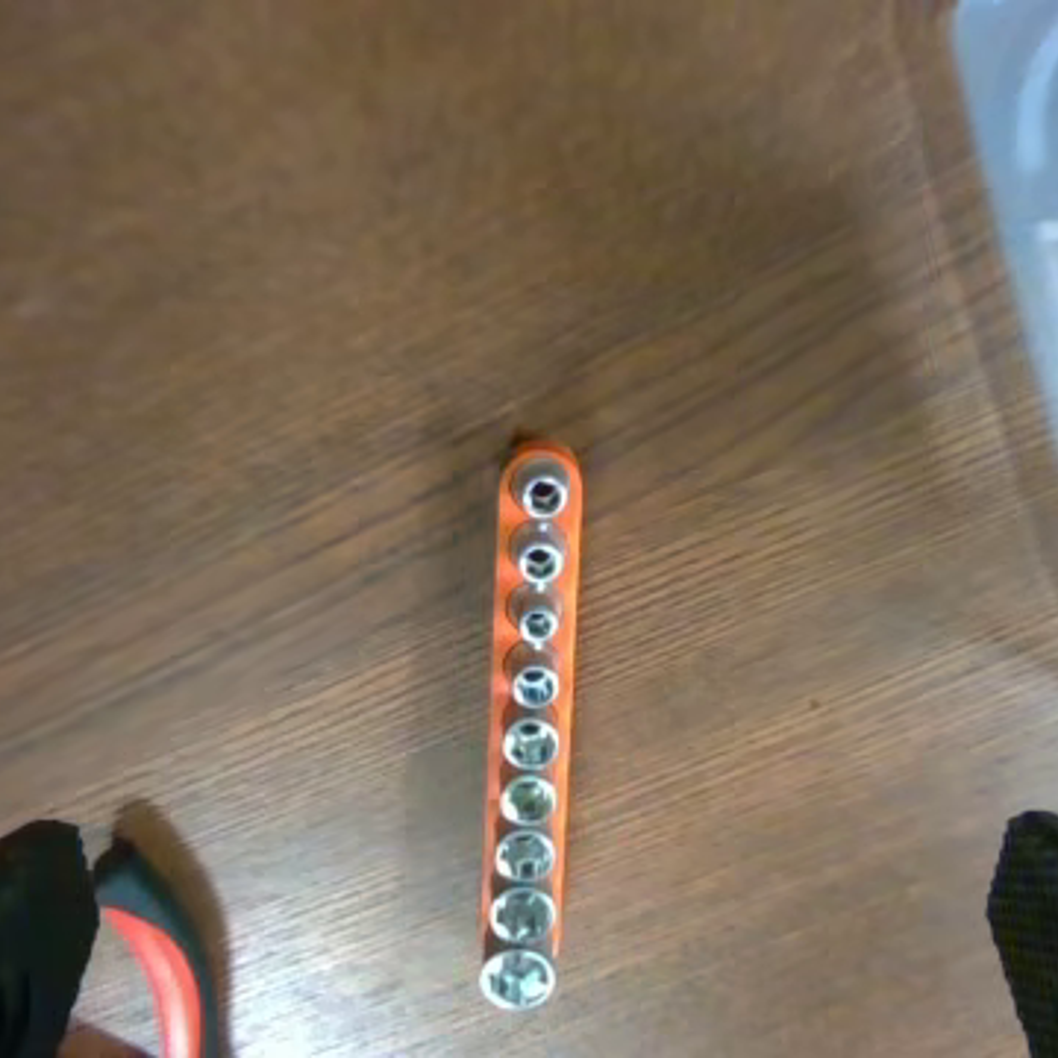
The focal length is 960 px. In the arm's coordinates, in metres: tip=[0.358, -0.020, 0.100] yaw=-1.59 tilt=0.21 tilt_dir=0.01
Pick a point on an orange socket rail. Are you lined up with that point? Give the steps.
Orange socket rail: at (542, 489)
Where the gripper would land: (549, 585)
Offset right in the picture ≈ -0.001 m
Offset up in the picture ≈ 0.019 m
Picture right, in the arm's axes = (cos(yaw), sin(yaw)) = (cos(-1.59), sin(-1.59)) = (-0.019, -1.000)
Picture up, in the arm's axes = (-sin(yaw), cos(yaw)) = (1.000, -0.019)
Move = offset right * picture right + offset up * picture up = -0.001 * (-0.019, -1.000) + 0.019 * (1.000, -0.019) = (0.019, 0.001) m
New position = tip + move = (0.358, -0.020) + (0.019, 0.001) = (0.377, -0.019) m
Length of the move = sqrt(0.019^2 + 0.001^2) = 0.019 m
Lined up (within 0.02 m)? 0.019 < 0.02, so yes
